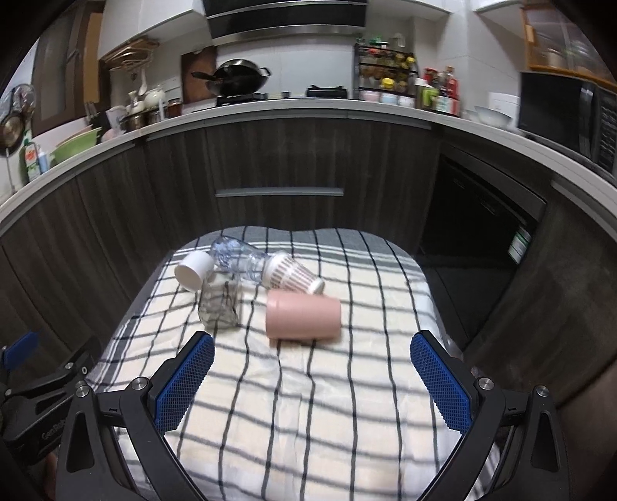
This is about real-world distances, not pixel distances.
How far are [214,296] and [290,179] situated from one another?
74.9 centimetres

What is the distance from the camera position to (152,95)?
96.1 centimetres

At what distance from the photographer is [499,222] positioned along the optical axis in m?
0.49

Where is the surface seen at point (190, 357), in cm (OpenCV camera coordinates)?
(-5.0, 3.8, 8.4)

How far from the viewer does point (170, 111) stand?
1.07 meters

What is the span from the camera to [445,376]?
7.4cm

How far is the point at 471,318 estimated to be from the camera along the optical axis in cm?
62.8

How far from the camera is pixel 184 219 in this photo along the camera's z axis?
110.9 cm

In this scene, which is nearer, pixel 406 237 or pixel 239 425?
pixel 239 425

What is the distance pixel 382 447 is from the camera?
217 millimetres

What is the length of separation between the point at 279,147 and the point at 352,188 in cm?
35.5

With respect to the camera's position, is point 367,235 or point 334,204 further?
point 334,204

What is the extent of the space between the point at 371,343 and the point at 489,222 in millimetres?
520

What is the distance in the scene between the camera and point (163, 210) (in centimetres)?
107.5

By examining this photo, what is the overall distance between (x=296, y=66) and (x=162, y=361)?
1543mm

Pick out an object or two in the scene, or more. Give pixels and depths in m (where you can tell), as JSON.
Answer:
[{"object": "clear plastic bottle", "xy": [237, 256]}, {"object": "white cup", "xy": [193, 271], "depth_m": 0.395}, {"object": "checked cloth", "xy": [309, 416], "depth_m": 0.257}, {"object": "patterned paper cup", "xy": [293, 274], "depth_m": 0.391}, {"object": "pink cup", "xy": [304, 319], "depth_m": 0.324}, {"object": "square clear glass jar", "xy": [220, 306]}]

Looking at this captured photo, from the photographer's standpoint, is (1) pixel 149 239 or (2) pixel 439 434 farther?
(1) pixel 149 239

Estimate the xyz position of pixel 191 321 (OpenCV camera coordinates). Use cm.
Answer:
(-21.3, 10.1, 37.2)
